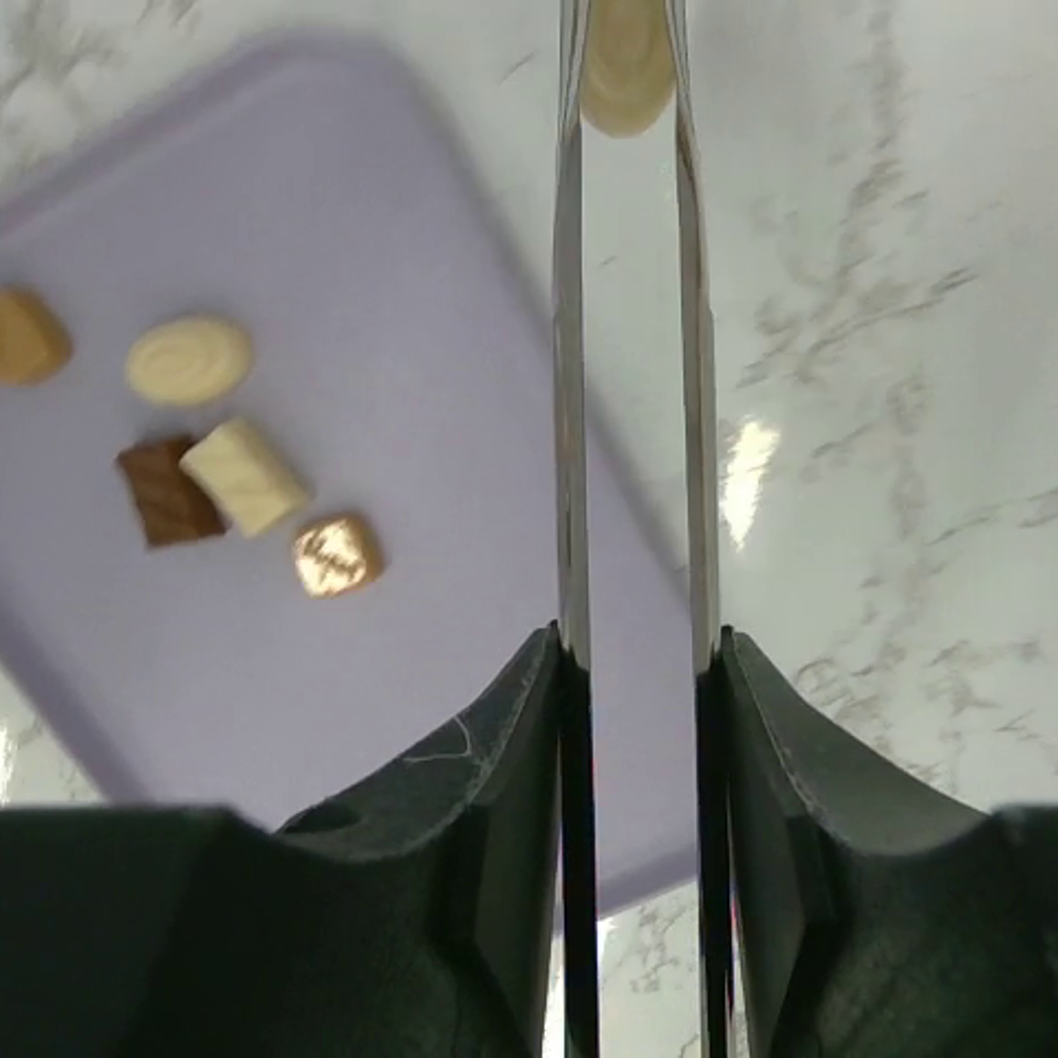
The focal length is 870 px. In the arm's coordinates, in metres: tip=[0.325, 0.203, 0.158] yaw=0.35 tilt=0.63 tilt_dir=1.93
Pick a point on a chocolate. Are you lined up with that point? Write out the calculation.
Chocolate: pixel (179, 512)
Going straight down, the gripper lands at: (648, 492)
Error right in the picture ≈ -0.151 m
Error up in the picture ≈ -0.003 m
Picture right, in the arm's axes = (cos(yaw), sin(yaw)) = (cos(0.35), sin(0.35)) = (0.939, 0.343)
Picture up, in the arm's axes = (-sin(yaw), cos(yaw)) = (-0.343, 0.939)
Move = error right × picture right + error up × picture up = -0.151 × (0.939, 0.343) + (-0.003) × (-0.343, 0.939) = (-0.141, -0.055) m
Goal = tip + move = (0.325, 0.203) + (-0.141, -0.055) = (0.184, 0.148) m
Length of the move = √((-0.141)² + (-0.055)²) = 0.151 m
Lined up (within 0.02 m)? 0.151 ≥ 0.02, so no
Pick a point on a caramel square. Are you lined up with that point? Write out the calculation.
Caramel square: pixel (336, 549)
Going straight down, the gripper lands at: (648, 492)
Error right in the picture ≈ -0.104 m
Error up in the picture ≈ -0.017 m
Picture right, in the arm's axes = (cos(yaw), sin(yaw)) = (cos(0.35), sin(0.35)) = (0.939, 0.343)
Picture up, in the arm's axes = (-sin(yaw), cos(yaw)) = (-0.343, 0.939)
Move = error right × picture right + error up × picture up = -0.104 × (0.939, 0.343) + (-0.017) × (-0.343, 0.939) = (-0.092, -0.052) m
Goal = tip + move = (0.325, 0.203) + (-0.092, -0.052) = (0.233, 0.151) m
Length of the move = √((-0.092)² + (-0.052)²) = 0.106 m
Lined up (within 0.02 m)? 0.106 ≥ 0.02, so no
